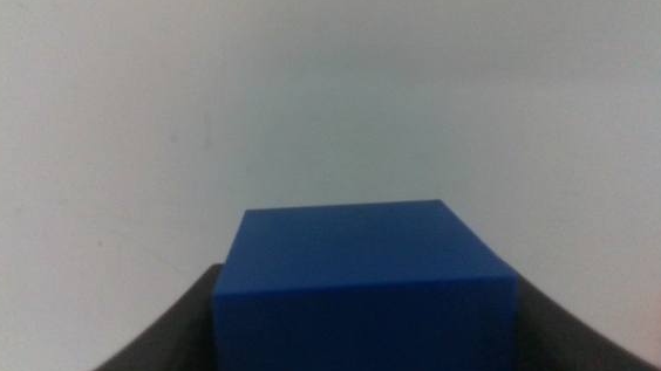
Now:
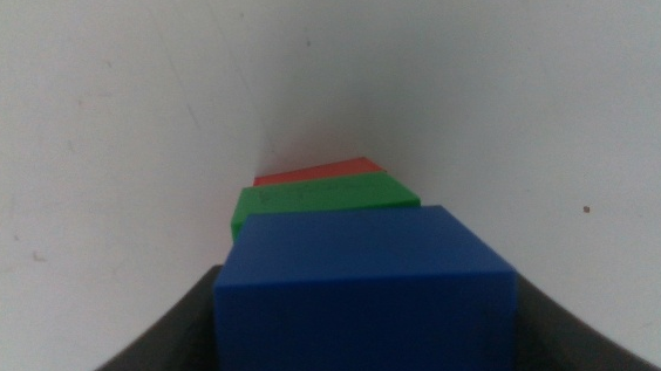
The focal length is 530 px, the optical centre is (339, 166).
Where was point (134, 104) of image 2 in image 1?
[578, 216]
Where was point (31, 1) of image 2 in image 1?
[506, 130]
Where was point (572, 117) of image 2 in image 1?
out of view
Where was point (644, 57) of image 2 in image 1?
out of view
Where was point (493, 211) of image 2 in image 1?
out of view
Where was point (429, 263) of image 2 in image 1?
on the gripper
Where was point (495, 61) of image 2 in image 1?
out of view
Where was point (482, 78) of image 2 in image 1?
out of view
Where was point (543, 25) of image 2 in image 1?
out of view
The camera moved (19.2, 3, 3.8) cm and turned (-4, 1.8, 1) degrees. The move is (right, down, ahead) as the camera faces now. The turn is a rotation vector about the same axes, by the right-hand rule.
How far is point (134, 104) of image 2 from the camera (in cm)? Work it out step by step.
Match in image 1: (578, 216)
Lens distortion: small
Corrected for the turn = (578, 216) rotated by (4, -1.8, -1) degrees = (558, 174)
Disparity in x = 558 - 134 = 424 px
Pixels from centre = 558 - 339 = 219 px
Depth = (focal length * move right - pixels from centre * move ahead) / disparity = (530 * 19.2 - 219 * 3.8) / 424 = (10176 - 832.2) / 424 = 9343.8 / 424 = 22.0 cm
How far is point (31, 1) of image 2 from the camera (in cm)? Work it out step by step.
Match in image 1: (506, 130)
Lens distortion: small
Corrected for the turn = (506, 130) rotated by (4, -1.8, -1) degrees = (488, 90)
Disparity in x = 488 - 31 = 457 px
Pixels from centre = 488 - 339 = 149 px
Depth = (focal length * move right - pixels from centre * move ahead) / disparity = (530 * 19.2 - 149 * 3.8) / 457 = (10176 - 566.2) / 457 = 9609.8 / 457 = 21.0 cm
